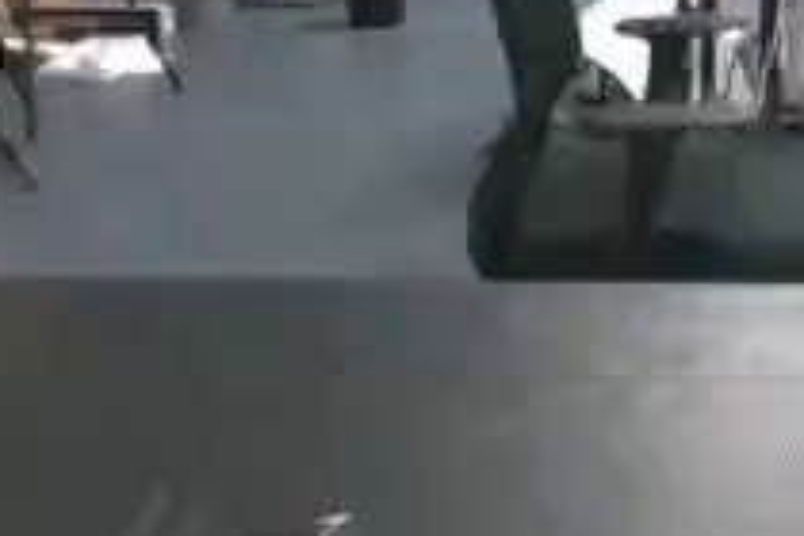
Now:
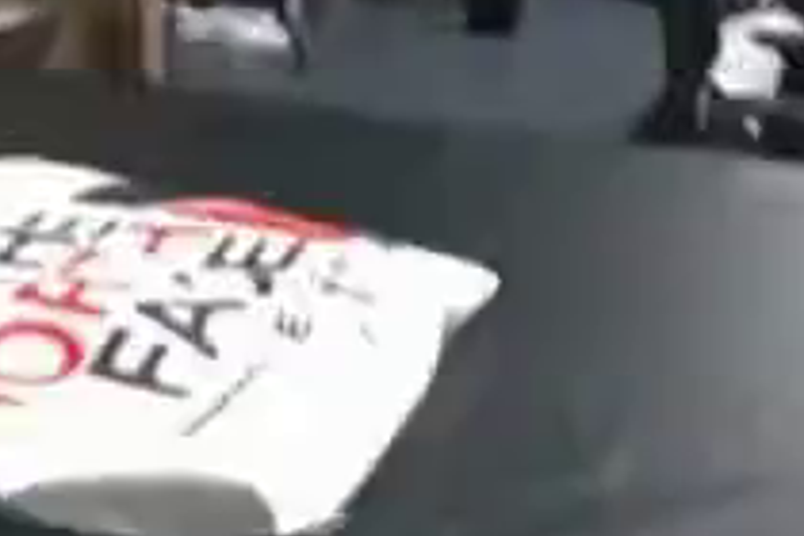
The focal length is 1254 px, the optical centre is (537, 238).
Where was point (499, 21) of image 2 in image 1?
[380, 19]
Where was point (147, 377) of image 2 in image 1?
out of view
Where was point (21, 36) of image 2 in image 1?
out of view
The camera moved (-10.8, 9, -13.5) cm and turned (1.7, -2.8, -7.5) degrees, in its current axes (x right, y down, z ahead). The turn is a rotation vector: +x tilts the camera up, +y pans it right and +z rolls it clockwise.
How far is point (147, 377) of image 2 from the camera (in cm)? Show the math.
Match in image 1: out of view, so can't triangulate
Estimated depth ~ 37.5 cm
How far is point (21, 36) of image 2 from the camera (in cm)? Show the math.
Match in image 1: out of view, so can't triangulate
Estimated depth ~ 135.4 cm
